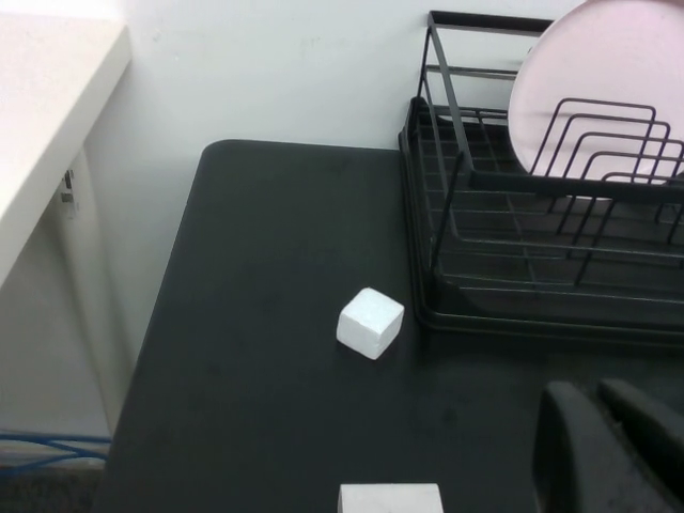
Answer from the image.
What distance separates pixel x=649, y=283 from the camera? Answer: about 558 mm
the depth at the white cube at x=369, y=322? Answer: about 480 mm
Tell me by how much pixel x=409, y=39 is farther from the camera than pixel x=595, y=361. Answer: about 149 mm
